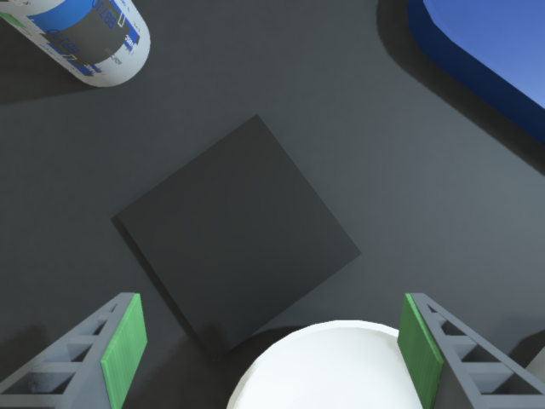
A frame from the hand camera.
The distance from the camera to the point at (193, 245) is 21.7 centimeters.
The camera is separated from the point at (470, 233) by 22.0 centimeters.
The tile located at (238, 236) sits 21.6 centimeters from the camera.
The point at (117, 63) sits 22.2 centimeters from the camera.
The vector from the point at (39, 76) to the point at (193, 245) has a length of 14.1 centimeters.
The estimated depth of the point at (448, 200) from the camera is 22.2 centimeters.
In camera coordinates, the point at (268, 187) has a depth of 21.9 centimeters.
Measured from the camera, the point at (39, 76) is 24.4 centimeters away.
